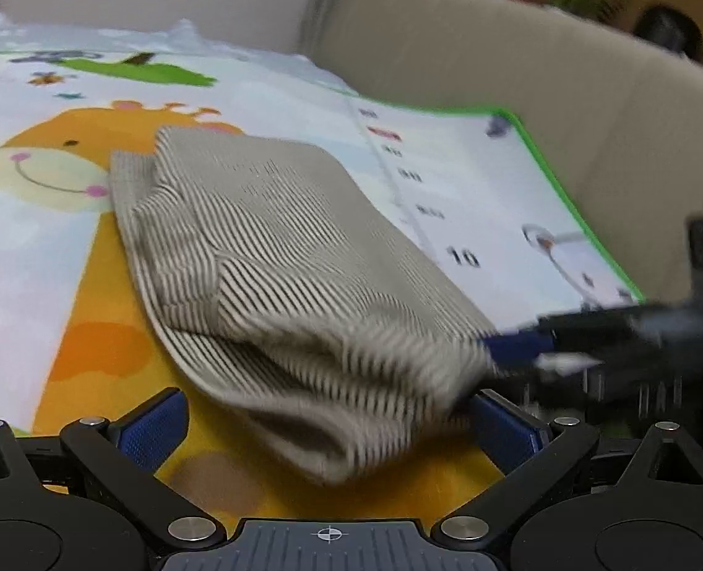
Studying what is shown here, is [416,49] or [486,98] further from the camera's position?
[416,49]

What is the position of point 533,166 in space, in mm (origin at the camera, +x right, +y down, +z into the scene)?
(282, -182, 664)

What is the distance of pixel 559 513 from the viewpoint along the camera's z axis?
0.06 meters

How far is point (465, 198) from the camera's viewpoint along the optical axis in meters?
0.57

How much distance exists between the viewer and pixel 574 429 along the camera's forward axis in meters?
0.09

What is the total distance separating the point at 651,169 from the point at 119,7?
2162 mm

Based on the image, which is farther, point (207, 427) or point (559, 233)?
point (559, 233)

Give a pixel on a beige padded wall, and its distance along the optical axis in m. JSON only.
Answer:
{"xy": [543, 78], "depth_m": 0.672}

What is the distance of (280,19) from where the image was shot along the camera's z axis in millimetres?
1991

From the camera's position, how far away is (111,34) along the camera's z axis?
0.90 meters

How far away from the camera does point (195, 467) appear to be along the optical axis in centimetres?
16.5

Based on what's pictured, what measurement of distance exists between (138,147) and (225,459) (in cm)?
32.4

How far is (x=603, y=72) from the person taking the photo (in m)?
0.57

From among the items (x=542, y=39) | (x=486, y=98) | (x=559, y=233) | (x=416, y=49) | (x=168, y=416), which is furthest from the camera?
(x=416, y=49)

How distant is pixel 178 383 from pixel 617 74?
0.69m

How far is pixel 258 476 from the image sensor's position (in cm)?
17.2

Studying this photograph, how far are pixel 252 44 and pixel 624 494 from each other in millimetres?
2362

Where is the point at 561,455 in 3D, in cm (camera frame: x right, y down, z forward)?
(4.1, 3.3, 7.9)
